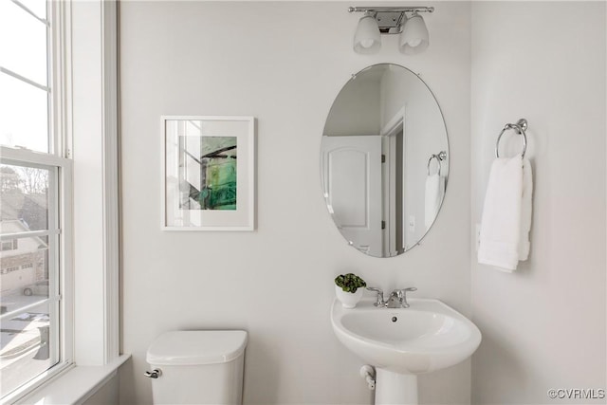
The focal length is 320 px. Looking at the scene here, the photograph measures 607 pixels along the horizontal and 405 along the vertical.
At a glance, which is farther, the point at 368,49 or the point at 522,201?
the point at 368,49

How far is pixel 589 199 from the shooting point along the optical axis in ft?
3.00

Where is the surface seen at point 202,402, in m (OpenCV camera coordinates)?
(-0.41, 0.81, 1.28)

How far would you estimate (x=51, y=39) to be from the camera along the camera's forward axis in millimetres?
1354

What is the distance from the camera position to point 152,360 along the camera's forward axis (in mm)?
1263

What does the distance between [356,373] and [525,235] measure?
957 millimetres

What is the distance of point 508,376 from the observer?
1.26 m

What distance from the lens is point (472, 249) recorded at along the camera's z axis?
4.96 feet

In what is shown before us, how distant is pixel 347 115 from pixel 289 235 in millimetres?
633

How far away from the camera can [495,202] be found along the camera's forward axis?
119 centimetres

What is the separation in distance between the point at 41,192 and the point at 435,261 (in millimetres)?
1735

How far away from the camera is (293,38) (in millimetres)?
1498

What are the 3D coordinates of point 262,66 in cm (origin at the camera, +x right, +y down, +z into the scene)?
(-19, -64, 150)

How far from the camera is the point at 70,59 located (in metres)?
1.39

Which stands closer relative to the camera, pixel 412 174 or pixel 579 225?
pixel 579 225

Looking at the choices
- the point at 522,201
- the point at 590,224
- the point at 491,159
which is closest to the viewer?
the point at 590,224

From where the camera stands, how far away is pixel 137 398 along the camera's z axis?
59.7 inches

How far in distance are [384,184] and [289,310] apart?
0.75 meters

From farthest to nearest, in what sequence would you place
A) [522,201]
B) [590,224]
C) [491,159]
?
[491,159], [522,201], [590,224]

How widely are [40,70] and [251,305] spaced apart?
1.34 meters

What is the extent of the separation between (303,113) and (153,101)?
0.71 meters

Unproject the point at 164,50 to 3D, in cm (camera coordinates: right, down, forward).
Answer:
(-65, -71, 149)
